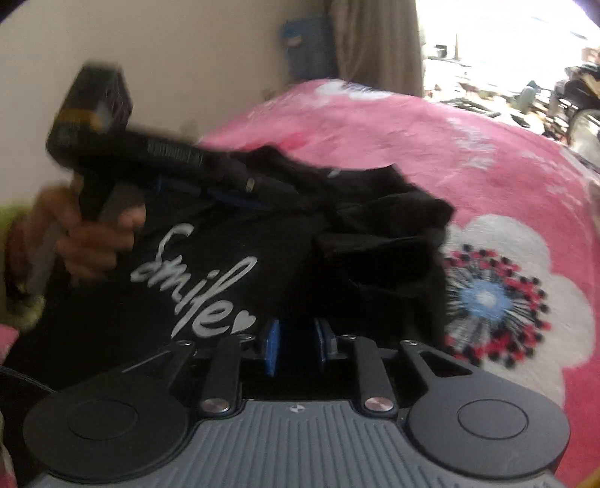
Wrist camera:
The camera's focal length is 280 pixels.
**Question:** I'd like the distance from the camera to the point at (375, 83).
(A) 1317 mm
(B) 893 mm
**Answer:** A

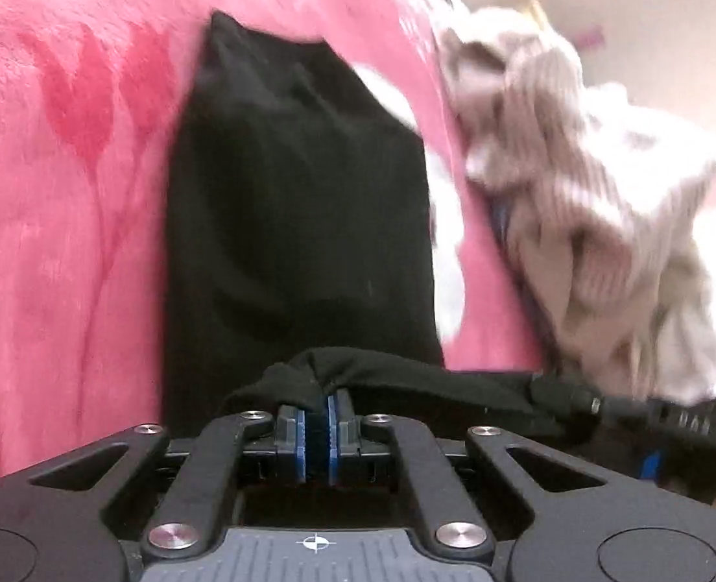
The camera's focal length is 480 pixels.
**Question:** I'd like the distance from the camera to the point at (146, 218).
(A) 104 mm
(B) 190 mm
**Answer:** B

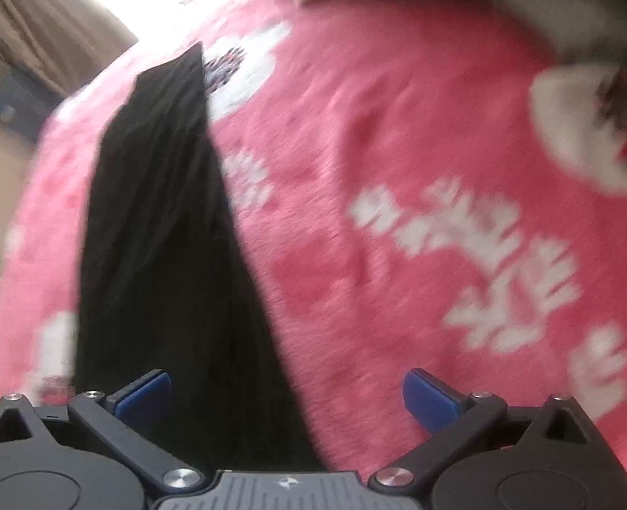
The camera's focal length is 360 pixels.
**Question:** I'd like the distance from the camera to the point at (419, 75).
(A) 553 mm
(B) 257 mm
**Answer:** B

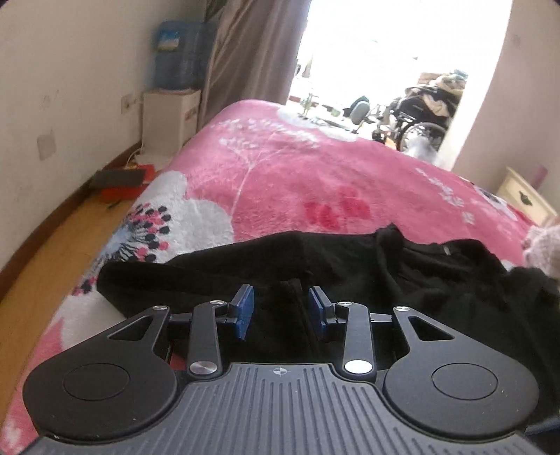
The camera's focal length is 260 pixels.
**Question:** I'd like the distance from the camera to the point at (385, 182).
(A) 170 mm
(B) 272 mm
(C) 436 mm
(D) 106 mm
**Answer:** C

